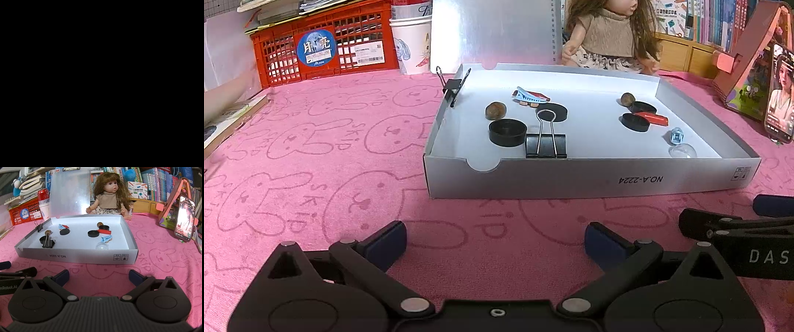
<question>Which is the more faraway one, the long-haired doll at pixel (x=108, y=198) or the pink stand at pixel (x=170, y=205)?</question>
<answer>long-haired doll</answer>
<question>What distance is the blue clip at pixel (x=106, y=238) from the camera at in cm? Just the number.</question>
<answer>24.4</answer>
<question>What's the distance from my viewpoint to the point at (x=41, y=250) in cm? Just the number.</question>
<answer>17.1</answer>
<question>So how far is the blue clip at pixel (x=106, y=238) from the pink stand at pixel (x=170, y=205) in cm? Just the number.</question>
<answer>30.8</answer>
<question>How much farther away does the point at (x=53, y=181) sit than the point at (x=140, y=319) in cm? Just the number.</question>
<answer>34.8</answer>
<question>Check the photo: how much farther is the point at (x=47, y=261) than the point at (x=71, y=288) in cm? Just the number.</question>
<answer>4.9</answer>
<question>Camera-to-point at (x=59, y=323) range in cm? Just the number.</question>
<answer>3.2</answer>
